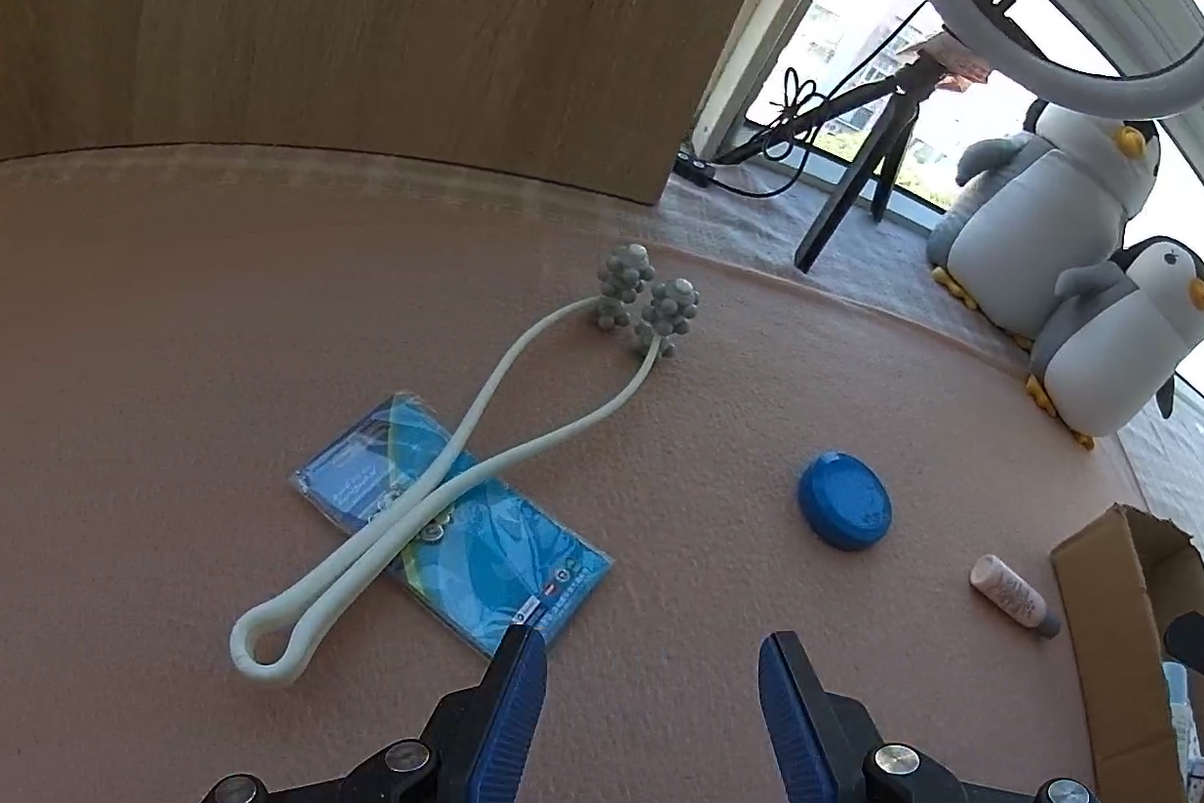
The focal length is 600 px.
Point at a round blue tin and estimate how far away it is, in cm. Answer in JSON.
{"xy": [845, 501], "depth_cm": 27.4}
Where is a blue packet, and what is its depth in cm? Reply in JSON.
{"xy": [494, 545], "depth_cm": 20.7}
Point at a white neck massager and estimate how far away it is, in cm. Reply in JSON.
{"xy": [383, 539], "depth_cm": 17.9}
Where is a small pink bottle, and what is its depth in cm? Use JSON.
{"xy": [1016, 596], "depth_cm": 28.6}
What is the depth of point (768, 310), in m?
0.357
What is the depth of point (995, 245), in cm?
45.5
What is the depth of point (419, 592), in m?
0.188
